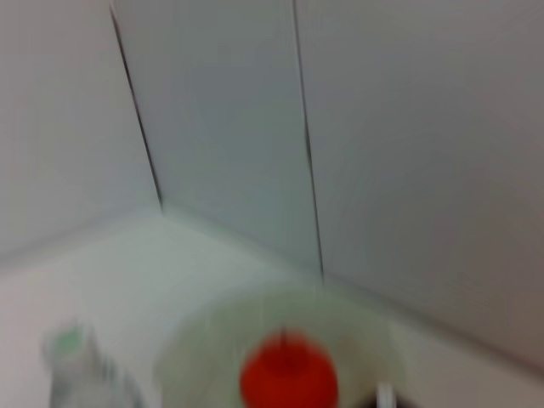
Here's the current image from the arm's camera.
[request] Would the orange at x=285, y=383 be farther from the viewpoint than pixel x=183, y=131? Answer in JSON.
[reply] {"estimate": false}
[request] Would pixel x=282, y=180 be farther from the viewpoint than pixel x=176, y=217? Answer in JSON.
[reply] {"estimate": false}
[request] Would pixel x=376, y=303 be farther from the viewpoint than pixel x=201, y=218? Answer in JSON.
[reply] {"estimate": false}
[request] Is it more than 43 in from the camera to pixel x=195, y=148? Answer in JSON.
[reply] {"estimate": false}
[request] Tell me the distance from the camera to pixel x=155, y=53. Measure in inches. Answer in JSON.
[reply] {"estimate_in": 29.0}
[request] What's the straight distance from the orange at x=285, y=383 over to pixel x=376, y=303? Measure in inches. Answer in JSON.
[reply] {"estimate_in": 4.8}
